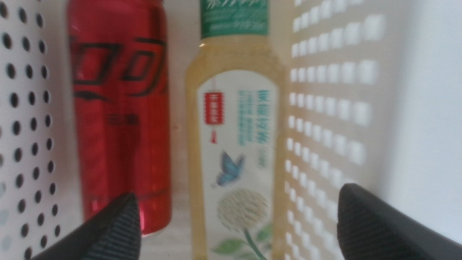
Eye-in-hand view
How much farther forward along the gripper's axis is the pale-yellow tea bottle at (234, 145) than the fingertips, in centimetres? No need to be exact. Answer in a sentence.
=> Measured along the approach axis, the fingertips are short of the pale-yellow tea bottle at (234, 145) by 8 cm.
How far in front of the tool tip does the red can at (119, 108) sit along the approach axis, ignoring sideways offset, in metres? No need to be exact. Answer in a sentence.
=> In the gripper's forward direction, the gap from the tips to the red can at (119, 108) measures 0.07 m.
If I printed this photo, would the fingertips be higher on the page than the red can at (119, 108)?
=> No.
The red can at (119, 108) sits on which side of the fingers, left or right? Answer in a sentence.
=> In the photo, the red can at (119, 108) is found to the left of the gripper.
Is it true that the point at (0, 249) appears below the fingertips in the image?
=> Yes.
